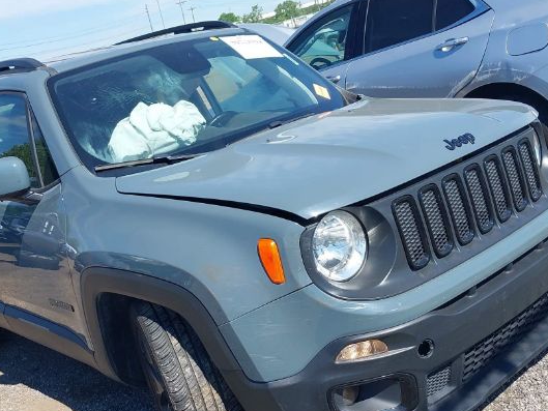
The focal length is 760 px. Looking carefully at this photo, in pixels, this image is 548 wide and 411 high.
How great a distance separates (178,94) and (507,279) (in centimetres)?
185

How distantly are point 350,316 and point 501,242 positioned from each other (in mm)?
783

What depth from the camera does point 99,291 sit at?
3169 millimetres

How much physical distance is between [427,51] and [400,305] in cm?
380

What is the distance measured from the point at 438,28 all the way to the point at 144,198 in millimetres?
3705

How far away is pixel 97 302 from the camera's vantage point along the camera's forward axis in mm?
3253

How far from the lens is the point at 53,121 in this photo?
11.8ft

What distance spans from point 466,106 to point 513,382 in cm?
127

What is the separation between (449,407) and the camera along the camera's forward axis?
109 inches

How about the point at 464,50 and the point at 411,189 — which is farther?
the point at 464,50

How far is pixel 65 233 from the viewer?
11.1 ft

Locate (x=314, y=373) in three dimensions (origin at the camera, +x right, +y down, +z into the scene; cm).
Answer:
(14, 57, 259)

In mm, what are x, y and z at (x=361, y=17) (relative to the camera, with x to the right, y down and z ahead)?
(727, -1587, 6593)

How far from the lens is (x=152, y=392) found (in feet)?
10.5

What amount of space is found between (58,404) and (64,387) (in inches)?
8.6

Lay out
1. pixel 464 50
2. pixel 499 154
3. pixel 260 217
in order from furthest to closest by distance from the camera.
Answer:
pixel 464 50 > pixel 499 154 > pixel 260 217

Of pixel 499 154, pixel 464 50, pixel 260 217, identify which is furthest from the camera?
pixel 464 50

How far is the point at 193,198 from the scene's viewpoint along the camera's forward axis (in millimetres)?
2850

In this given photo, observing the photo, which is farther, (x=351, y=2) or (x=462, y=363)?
(x=351, y=2)

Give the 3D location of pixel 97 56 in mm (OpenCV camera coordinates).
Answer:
(-943, -799, 4060)

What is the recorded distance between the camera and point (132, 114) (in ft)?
12.1

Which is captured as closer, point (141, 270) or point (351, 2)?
point (141, 270)

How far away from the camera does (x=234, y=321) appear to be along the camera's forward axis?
2.65 meters
